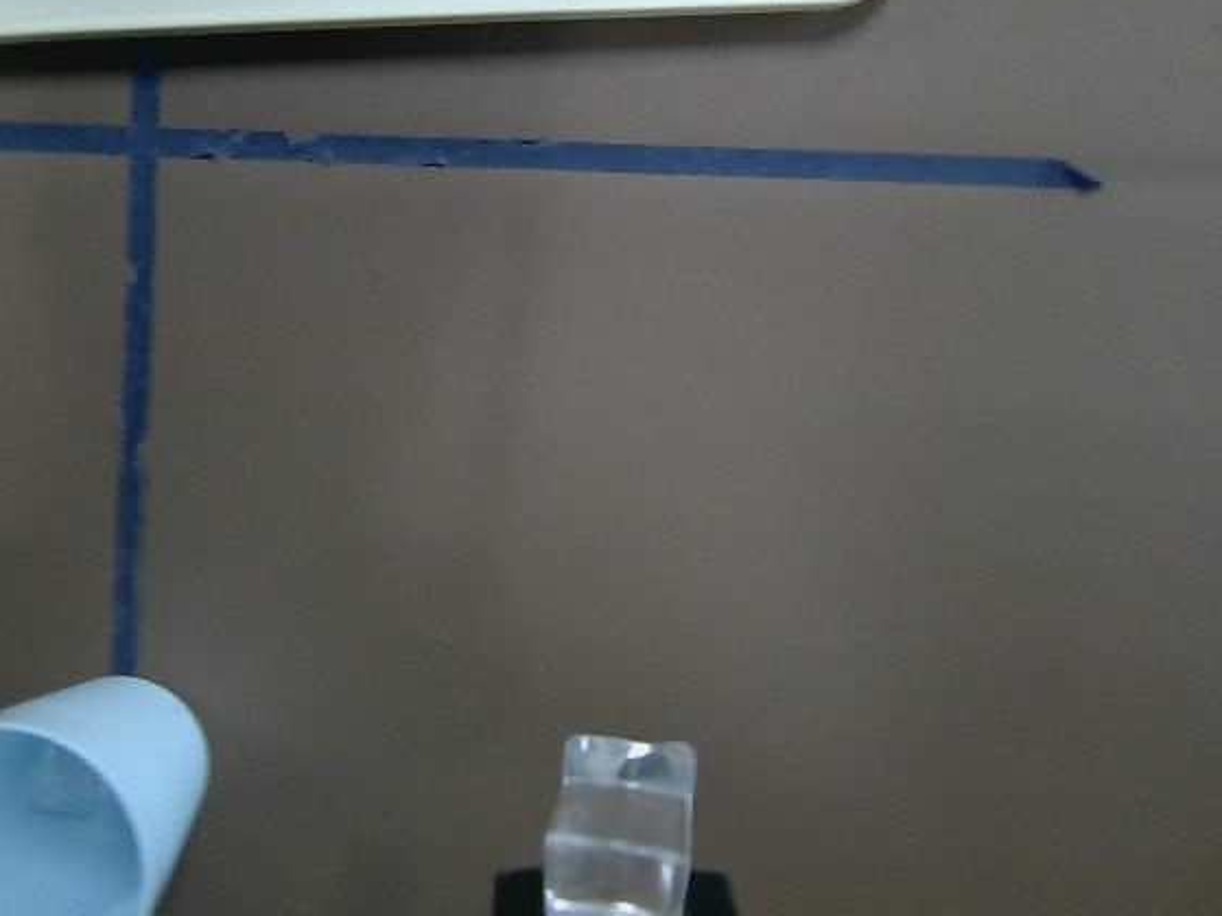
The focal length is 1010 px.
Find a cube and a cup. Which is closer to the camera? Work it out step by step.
Cube: at (626, 818), depth ≈ 16.2 cm
Cup: at (22, 801), depth ≈ 31.6 cm
Depths: 16.2 < 31.6
Closer to the camera: cube
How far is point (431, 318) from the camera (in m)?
0.338
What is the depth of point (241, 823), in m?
0.337
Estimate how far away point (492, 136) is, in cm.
33.8
